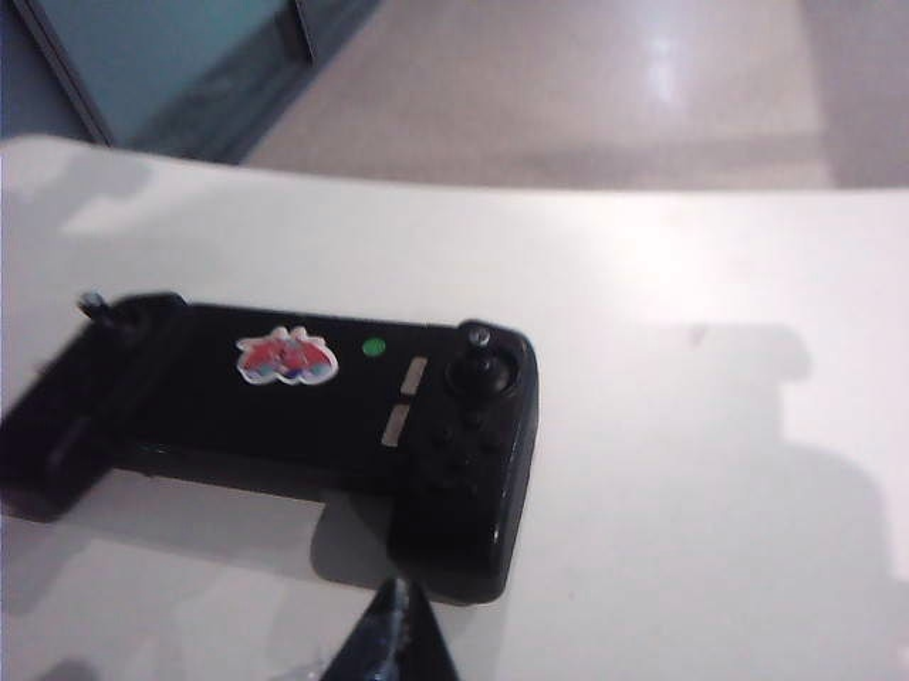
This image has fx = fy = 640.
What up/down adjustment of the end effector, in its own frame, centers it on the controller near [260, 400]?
7.9 cm down.
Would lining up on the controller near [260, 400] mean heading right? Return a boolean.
False
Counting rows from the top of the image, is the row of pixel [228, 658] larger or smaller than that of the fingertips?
Larger.
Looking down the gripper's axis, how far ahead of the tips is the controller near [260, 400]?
About 14.9 cm.
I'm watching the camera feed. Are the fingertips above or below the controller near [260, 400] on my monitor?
Below.
